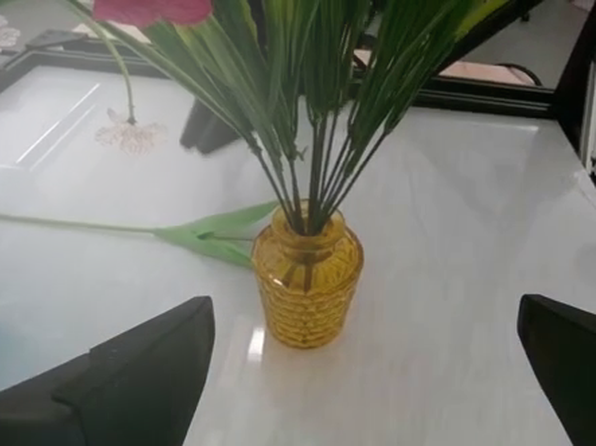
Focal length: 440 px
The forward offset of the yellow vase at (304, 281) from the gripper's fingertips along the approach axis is 15.6 cm.
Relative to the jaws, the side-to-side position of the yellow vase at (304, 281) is 2.4 cm to the left.
